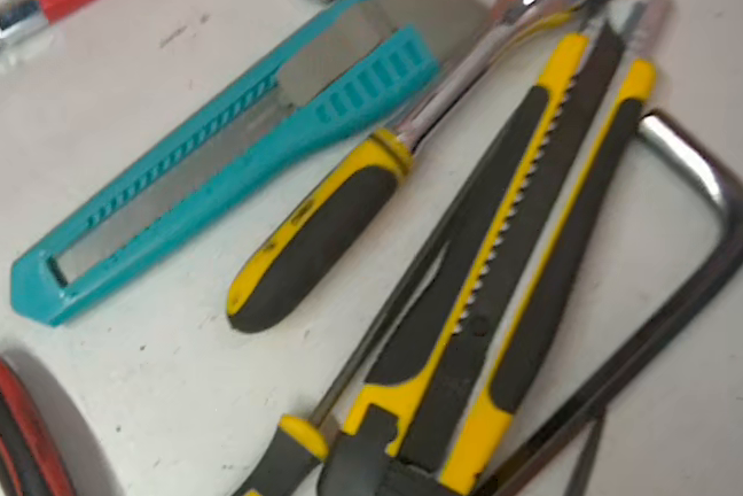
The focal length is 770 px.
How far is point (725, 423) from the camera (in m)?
0.206
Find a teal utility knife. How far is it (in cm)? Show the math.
Location: (380, 41)
Edges: (208, 102), (266, 181)
Apparent size = √((266 - 208)² + (181 - 102)²) = 98 px
Actual size ≈ 2.9 cm
Distance from the camera = focal length · actual size / apparent size = 770 · 2.9 / 98 = 22.8 cm
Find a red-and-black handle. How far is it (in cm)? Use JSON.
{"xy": [21, 452], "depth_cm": 21.8}
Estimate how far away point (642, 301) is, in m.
0.213
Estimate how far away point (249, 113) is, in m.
0.228
